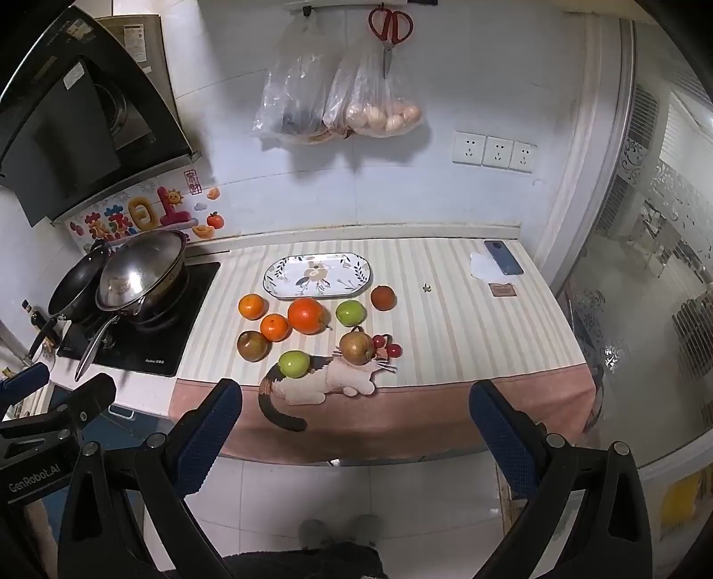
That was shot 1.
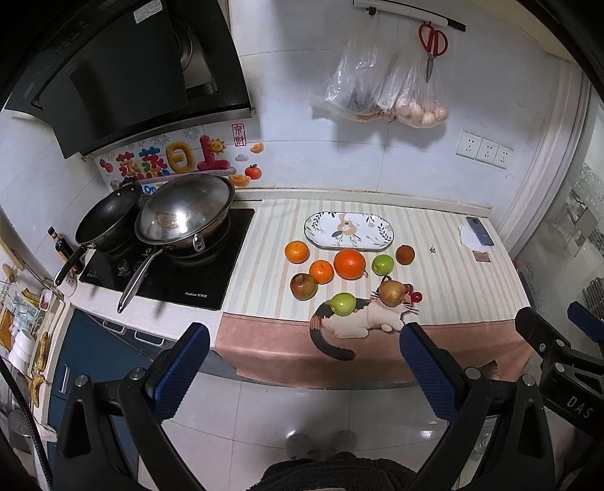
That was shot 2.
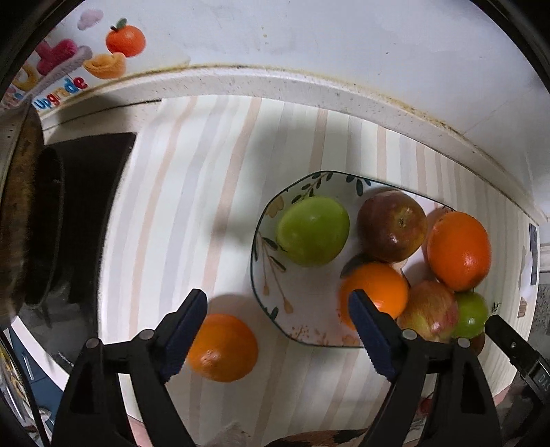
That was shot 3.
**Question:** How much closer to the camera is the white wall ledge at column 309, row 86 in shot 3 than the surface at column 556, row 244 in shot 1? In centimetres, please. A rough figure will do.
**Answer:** 47

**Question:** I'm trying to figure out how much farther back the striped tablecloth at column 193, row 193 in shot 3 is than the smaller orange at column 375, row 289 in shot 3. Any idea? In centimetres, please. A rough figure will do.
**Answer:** 7

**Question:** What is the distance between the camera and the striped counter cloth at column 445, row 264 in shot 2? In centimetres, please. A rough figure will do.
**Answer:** 62

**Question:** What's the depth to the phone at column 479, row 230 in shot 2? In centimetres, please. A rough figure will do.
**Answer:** 71

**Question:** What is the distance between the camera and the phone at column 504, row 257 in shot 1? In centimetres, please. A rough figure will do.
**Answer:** 74

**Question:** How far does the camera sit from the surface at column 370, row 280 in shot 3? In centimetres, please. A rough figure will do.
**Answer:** 14

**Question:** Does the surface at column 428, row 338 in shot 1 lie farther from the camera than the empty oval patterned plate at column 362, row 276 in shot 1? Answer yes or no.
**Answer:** no

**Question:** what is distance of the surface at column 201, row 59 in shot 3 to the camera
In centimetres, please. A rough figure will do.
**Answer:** 17

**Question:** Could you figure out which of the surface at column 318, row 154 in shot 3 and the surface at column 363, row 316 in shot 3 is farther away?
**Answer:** surface at column 318, row 154 in shot 3

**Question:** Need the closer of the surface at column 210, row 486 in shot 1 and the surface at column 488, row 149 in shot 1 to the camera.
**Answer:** surface at column 488, row 149 in shot 1

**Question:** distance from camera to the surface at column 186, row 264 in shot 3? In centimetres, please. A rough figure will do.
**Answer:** 20

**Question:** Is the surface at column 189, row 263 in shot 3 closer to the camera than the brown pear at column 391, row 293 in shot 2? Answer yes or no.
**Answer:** yes

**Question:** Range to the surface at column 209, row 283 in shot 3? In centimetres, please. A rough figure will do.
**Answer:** 19

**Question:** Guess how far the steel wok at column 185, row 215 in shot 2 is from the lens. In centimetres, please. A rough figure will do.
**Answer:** 53

